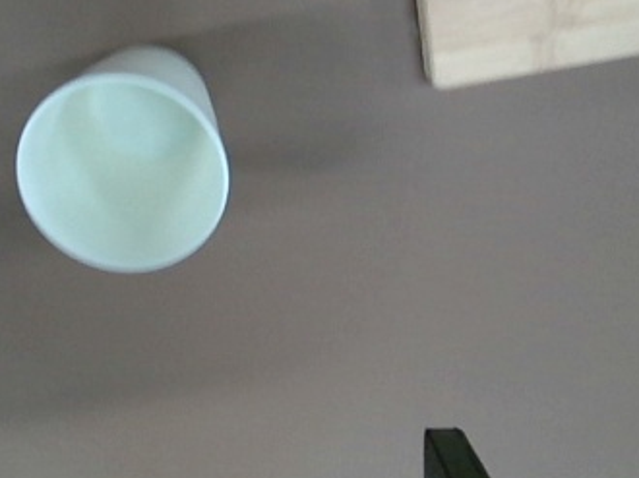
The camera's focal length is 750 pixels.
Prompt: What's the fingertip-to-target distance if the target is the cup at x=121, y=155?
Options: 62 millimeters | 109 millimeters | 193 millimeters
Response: 193 millimeters

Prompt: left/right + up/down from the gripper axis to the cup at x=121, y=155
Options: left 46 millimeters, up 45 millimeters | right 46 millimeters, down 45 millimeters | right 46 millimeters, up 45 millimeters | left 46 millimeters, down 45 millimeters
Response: left 46 millimeters, up 45 millimeters

